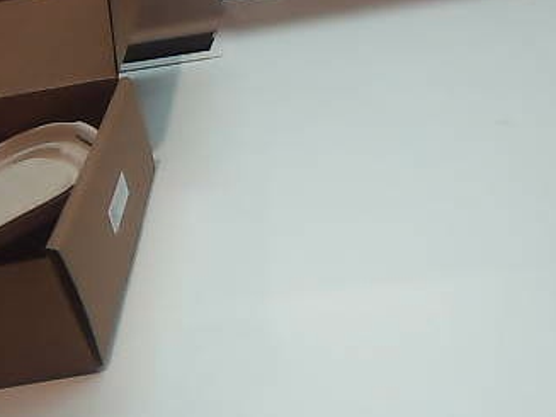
Depth to the spot at [551, 130], please. Use millimetres. Leave out the unit.
434
Please verify whether the lens is less than 600 mm from the spot at [476, 269].
Yes.
Need to know the nearer one: the spot at [536, 14] or the spot at [271, 16].
spot at [536, 14]
The spot at [538, 373] is how far from the spot at [425, 45] (millimetres)? Leave out the unit.
344
Next, the distance between the spot at [536, 14] and the spot at [551, 130]. Use millimetres. Leave out the unit.
182
What's the depth to the spot at [165, 278] (millimetres)? Leave out the unit.
384
From where the camera sits, does the spot at [538, 373] lie nearer than the spot at [425, 45]?
Yes.
What is the distance between the spot at [271, 16] and the spot at [476, 269], measured point to point (millimetres)? Leave out the unit.
421
